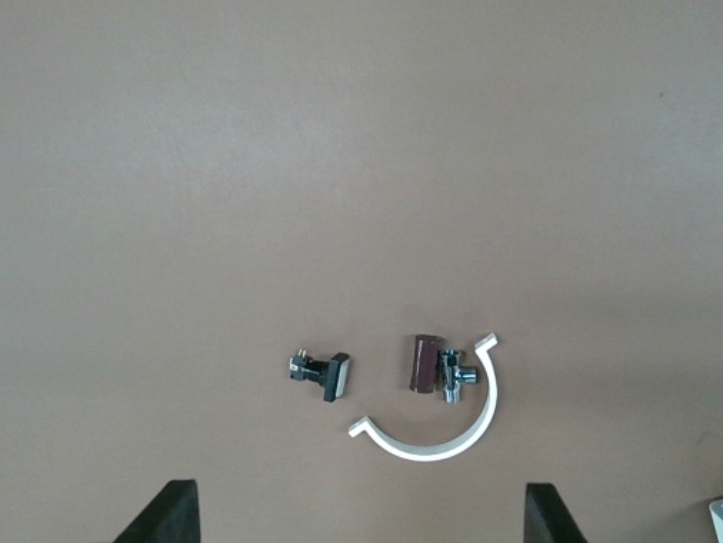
Q: distance between the point at (117, 229) and the point at (385, 123)? Answer in a sentence. In the real scene, the point at (117, 229) and the point at (385, 123) are separated by 32.1 centimetres, point to point.
For this image, determine the depth of the point at (296, 226). Answer in a sentence. The range from the camera to the point at (296, 226) is 61.9 centimetres.
Checking: how far is the point at (542, 407) from the point at (296, 226)? Answer in a sentence. From the point at (542, 407) to the point at (296, 226) it is 34.5 centimetres.
How far do you reckon the point at (325, 487) is from the point at (486, 322)? Answer in a sentence. The 3D distance between the point at (325, 487) and the point at (486, 322) comes to 27.7 centimetres.
camera to the point at (542, 407) distance pls
Answer in a sentence. Seen from the camera, the point at (542, 407) lies at a depth of 61.3 centimetres.
What's the z-distance of the point at (322, 365) from the camera? Answer in a sentence. The camera's distance to the point at (322, 365) comes out to 62.4 centimetres.
The point at (385, 123) is how far from the camera? Answer in a sentence. The point at (385, 123) is at a depth of 59.5 centimetres.
